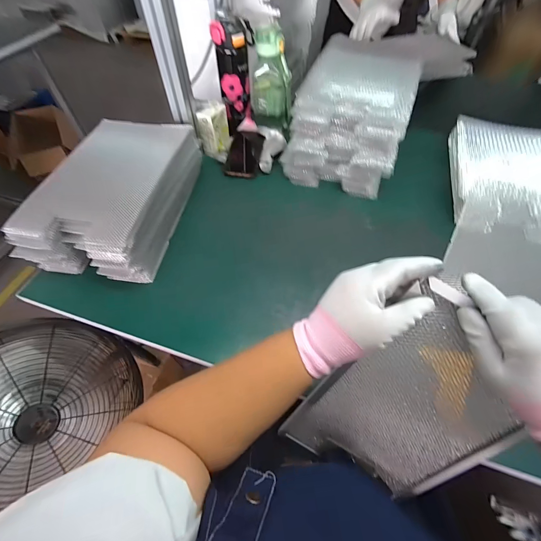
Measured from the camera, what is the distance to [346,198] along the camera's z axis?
63.3 cm

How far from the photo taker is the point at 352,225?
1.924 feet

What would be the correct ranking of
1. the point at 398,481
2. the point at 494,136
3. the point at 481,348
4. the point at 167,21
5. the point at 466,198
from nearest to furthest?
the point at 481,348, the point at 398,481, the point at 167,21, the point at 466,198, the point at 494,136

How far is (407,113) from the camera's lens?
49.1 cm

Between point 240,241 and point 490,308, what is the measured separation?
44.0cm

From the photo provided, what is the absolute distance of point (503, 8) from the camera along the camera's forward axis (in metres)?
1.807

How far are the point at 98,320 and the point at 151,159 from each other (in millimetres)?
373

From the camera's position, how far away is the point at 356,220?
23.30 inches

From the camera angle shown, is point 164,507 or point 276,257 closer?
point 164,507

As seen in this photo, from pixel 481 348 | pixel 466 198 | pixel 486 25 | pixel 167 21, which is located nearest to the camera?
pixel 481 348

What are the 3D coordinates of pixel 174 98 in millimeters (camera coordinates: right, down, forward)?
(-205, -368, 604)

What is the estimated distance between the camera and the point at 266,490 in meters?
0.230

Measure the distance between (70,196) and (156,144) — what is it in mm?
240

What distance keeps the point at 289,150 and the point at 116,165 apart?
37.1 centimetres

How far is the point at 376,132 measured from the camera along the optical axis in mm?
519

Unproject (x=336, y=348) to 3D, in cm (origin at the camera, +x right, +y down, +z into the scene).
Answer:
(6.0, 7.2, 25.8)

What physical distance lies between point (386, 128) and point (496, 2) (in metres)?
2.332

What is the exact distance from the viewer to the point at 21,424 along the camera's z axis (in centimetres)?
60.1

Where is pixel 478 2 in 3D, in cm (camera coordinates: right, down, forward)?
(123.7, -159.1, 167.3)

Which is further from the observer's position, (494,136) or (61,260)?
(494,136)

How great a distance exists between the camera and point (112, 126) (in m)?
0.585

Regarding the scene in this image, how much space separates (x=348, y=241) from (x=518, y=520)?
541 mm
